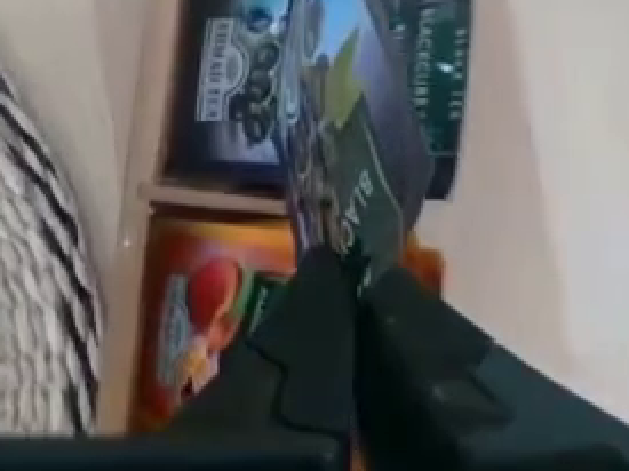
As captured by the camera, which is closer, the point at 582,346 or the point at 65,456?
the point at 65,456

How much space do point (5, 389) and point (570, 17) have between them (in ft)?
0.75

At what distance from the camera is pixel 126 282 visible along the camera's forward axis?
0.639ft

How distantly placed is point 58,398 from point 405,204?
0.17m

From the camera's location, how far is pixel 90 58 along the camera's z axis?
234 millimetres

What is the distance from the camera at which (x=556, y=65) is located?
0.26 m

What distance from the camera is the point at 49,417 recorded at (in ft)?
0.77

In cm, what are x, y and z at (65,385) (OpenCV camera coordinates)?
(-8.0, 4.7, 23.5)

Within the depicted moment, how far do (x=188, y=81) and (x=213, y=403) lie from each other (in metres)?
0.15

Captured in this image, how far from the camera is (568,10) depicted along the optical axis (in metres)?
0.26

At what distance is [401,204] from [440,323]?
0.02m

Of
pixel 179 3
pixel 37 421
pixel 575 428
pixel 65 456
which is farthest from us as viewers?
pixel 37 421

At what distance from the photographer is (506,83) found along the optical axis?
0.26m

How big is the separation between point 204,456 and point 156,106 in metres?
0.17

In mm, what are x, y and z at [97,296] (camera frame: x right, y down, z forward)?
(-70, 19, 236)

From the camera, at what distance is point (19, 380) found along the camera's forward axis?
0.763ft

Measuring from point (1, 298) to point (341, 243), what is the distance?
0.544 feet

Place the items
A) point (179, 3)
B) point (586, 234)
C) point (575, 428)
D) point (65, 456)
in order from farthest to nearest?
point (586, 234) → point (179, 3) → point (575, 428) → point (65, 456)

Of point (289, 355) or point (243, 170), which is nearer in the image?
point (289, 355)

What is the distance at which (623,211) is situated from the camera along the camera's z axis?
26.8 cm

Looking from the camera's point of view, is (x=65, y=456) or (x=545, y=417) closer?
(x=65, y=456)

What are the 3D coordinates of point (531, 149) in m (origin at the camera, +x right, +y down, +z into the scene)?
(0.075, -0.030, 0.262)

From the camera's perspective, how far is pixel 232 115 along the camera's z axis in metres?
0.20
